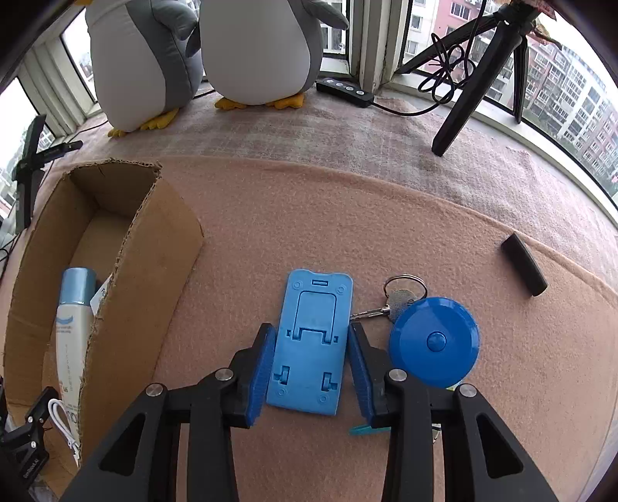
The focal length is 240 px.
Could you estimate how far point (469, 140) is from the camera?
0.190 metres

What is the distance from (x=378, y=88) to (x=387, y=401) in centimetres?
30.6

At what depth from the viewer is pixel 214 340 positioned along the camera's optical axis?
0.127 metres

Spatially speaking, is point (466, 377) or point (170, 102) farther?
point (170, 102)

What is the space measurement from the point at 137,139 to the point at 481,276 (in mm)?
392

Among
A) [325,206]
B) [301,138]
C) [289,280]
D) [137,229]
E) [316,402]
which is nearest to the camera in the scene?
[137,229]

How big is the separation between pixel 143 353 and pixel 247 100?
0.789 feet

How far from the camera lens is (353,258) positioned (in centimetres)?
14.2

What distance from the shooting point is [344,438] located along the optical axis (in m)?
0.104

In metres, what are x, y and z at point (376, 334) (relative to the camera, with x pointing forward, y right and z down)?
(0.125, 0.036, 0.037)

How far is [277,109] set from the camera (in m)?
0.208

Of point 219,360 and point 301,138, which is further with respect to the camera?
point 301,138

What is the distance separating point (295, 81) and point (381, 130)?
9.6 cm

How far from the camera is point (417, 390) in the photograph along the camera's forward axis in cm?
6.4

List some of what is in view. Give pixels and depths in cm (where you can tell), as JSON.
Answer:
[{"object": "round blue tape measure", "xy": [434, 341], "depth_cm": 10.3}, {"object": "ring", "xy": [407, 277]}, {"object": "black block", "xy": [523, 265]}, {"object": "blue phone stand", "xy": [317, 301], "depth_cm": 12.4}]

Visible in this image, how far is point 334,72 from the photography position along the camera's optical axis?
8.63 inches

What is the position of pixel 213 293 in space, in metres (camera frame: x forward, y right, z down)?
(0.137, -0.059, 0.015)

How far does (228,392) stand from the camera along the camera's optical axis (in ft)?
0.223
